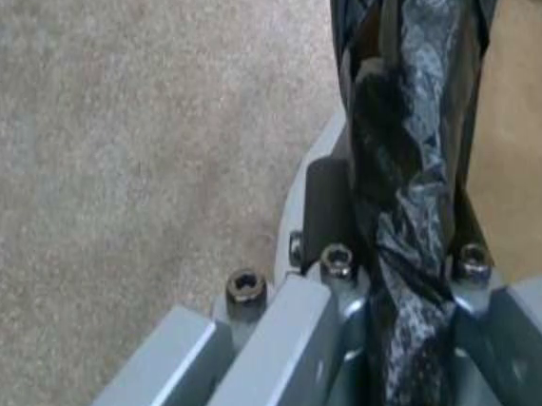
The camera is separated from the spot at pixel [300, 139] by 36 cm.
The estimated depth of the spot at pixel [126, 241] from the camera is 31 cm.
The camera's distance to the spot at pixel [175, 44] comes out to 34 cm.
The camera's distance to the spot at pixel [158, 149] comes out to 32 cm.
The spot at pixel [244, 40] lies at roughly 35 cm from the camera.
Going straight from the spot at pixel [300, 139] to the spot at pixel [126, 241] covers 13 cm.
